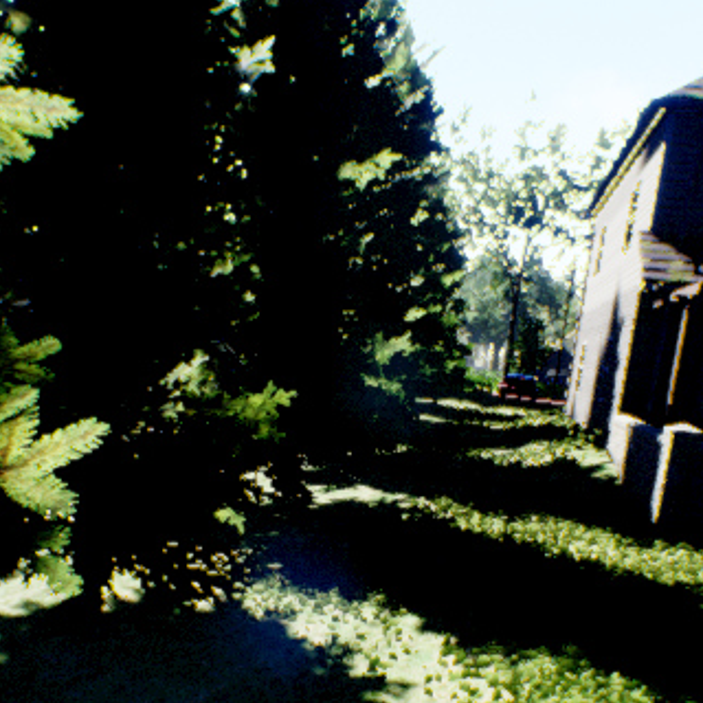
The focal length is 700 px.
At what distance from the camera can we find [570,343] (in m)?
72.4

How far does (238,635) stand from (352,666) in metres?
1.38

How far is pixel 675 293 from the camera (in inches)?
507

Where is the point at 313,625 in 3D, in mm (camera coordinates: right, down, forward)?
(-426, 3027, 7364)

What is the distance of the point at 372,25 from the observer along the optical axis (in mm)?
17693

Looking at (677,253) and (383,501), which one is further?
(677,253)

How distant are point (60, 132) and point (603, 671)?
21.8 feet

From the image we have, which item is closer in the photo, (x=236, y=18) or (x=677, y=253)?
(x=236, y=18)

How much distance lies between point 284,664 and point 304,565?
3.01 m

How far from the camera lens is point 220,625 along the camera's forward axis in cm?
726

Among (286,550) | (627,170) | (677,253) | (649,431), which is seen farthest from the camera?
(627,170)

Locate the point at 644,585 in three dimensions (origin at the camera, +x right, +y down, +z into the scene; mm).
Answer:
(3485, 2780, 7983)

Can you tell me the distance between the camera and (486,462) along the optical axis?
51.7ft

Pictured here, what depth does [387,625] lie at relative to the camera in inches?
286

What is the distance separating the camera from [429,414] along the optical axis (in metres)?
25.9

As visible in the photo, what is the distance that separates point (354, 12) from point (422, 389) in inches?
482

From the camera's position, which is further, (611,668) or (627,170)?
(627,170)

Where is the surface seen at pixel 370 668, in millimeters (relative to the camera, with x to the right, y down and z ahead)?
(178, 3000, 6225)

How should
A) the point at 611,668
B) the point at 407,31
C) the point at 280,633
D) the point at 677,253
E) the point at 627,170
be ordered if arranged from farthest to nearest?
the point at 407,31
the point at 627,170
the point at 677,253
the point at 280,633
the point at 611,668

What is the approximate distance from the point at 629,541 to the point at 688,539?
2.85 feet

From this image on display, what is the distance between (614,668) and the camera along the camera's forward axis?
579 centimetres

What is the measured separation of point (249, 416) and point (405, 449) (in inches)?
467

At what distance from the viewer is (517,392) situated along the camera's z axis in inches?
1470
